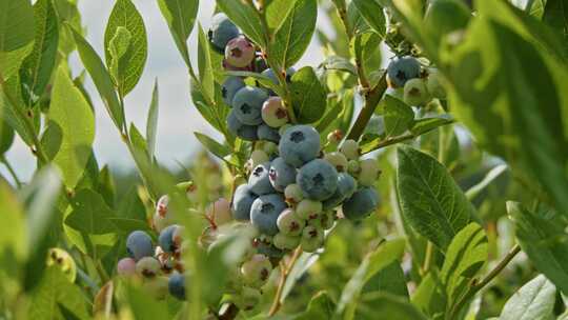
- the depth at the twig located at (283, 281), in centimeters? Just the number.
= 51.3
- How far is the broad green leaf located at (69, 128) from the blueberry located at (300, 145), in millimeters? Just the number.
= 89
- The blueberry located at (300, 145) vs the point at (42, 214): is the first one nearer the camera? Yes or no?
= No.
